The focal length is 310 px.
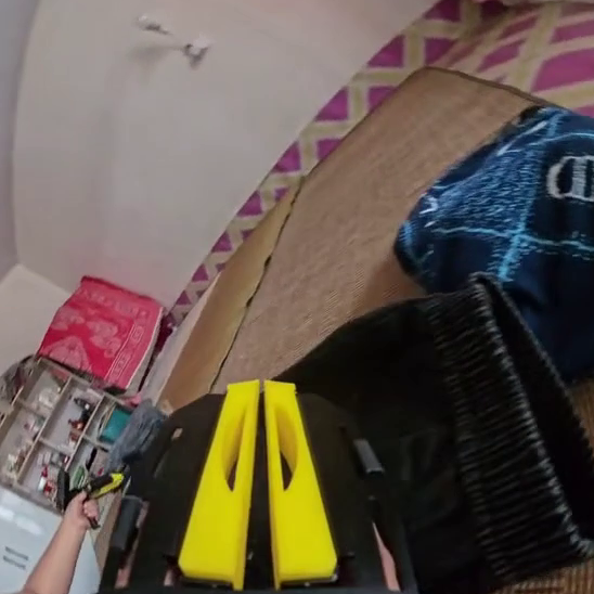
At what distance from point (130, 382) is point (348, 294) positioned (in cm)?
331.0

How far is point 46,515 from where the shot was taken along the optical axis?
1.684 m

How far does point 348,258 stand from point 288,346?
248 mm

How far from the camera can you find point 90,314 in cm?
328.3

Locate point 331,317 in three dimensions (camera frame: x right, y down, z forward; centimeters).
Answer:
(6.9, 3.8, 62.2)

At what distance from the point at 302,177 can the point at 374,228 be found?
1701 millimetres

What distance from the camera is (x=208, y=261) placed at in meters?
3.070

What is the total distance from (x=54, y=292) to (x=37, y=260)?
53.8 centimetres

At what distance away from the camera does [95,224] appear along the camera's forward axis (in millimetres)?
2964

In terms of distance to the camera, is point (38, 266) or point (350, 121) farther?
point (38, 266)

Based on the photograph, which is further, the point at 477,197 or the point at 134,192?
the point at 134,192

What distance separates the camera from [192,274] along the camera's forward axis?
128.09 inches

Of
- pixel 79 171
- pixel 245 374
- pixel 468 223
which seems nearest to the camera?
pixel 468 223

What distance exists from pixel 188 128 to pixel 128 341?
8.009 ft

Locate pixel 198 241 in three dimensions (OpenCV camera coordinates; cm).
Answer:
(-92.8, -57.2, 293.7)

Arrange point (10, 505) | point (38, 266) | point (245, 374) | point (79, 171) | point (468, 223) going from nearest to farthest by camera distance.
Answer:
1. point (468, 223)
2. point (245, 374)
3. point (10, 505)
4. point (79, 171)
5. point (38, 266)

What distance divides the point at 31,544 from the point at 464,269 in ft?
11.419

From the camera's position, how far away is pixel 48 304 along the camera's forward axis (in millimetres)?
3457

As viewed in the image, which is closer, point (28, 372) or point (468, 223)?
point (468, 223)

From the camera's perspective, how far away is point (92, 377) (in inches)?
119.00

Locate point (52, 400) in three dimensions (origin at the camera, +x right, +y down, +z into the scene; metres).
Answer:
(-3.031, 1.075, 2.886)

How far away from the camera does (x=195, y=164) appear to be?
7.822 feet

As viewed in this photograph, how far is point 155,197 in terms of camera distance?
266.0 cm
